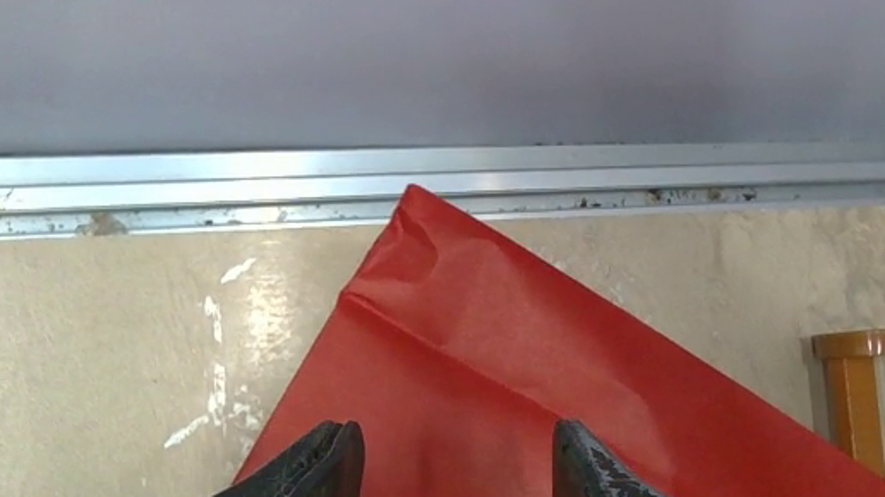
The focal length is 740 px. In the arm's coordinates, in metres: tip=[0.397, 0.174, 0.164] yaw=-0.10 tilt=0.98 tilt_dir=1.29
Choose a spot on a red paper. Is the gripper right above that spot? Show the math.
Red paper: pixel (472, 348)
Going straight down, the gripper lands at: (404, 423)
Gap right in the image ≈ 0.019 m
Gap up in the image ≈ 0.021 m
Image right, in the arm's axes = (cos(yaw), sin(yaw)) = (cos(-0.10), sin(-0.10)) = (0.995, -0.100)
Image up, in the arm's axes = (-sin(yaw), cos(yaw)) = (0.100, 0.995)
Move = gap right · image right + gap up · image up = 0.019 · (0.995, -0.100) + 0.021 · (0.100, 0.995) = (0.021, 0.019) m
Target = tip + move = (0.397, 0.174) + (0.021, 0.019) = (0.418, 0.193) m
Length of the move = √(0.021² + 0.019²) = 0.028 m
Lined up (within 0.02 m)? 0.028 ≥ 0.02, so no
